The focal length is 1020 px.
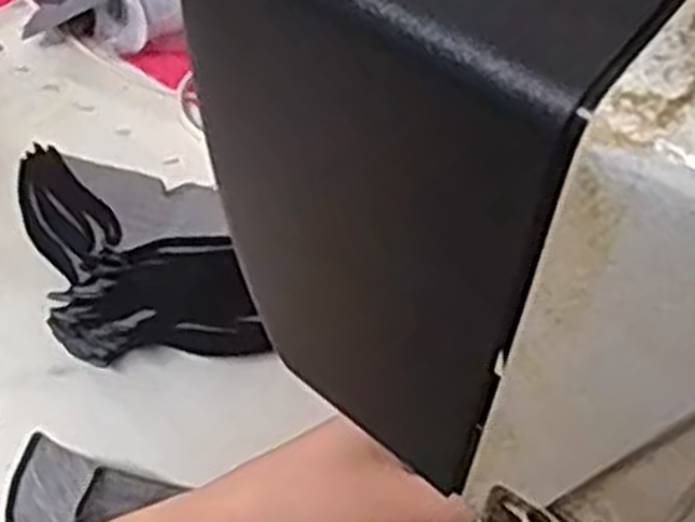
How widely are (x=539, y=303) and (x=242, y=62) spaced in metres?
0.07

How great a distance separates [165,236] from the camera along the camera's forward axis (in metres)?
0.59

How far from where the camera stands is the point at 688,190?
12.5cm

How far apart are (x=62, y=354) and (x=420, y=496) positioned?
1.011 ft

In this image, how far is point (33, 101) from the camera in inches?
28.99

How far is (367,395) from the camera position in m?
0.24

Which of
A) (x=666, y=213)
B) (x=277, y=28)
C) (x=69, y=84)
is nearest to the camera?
(x=666, y=213)

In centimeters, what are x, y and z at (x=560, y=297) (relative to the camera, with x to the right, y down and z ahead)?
(3.1, 0.5, 15.5)

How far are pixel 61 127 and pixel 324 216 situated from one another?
54.6cm

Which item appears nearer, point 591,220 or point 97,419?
point 591,220

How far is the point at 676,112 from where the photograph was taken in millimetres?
125

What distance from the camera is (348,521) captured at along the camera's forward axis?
35.2cm

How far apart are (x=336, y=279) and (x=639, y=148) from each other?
11.3cm

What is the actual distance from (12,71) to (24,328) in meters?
0.25

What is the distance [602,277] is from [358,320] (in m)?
0.10

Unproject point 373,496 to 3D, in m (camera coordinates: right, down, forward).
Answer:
(0.008, 0.080, 0.352)

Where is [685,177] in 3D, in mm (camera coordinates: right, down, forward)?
(39, -10, 124)

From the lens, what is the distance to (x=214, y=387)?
1.950 feet

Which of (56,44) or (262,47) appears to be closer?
(262,47)

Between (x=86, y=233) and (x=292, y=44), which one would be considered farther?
(x=86, y=233)

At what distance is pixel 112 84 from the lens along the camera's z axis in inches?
29.55

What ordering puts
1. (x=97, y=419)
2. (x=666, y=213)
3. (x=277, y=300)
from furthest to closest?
(x=97, y=419), (x=277, y=300), (x=666, y=213)

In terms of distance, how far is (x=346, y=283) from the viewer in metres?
0.23
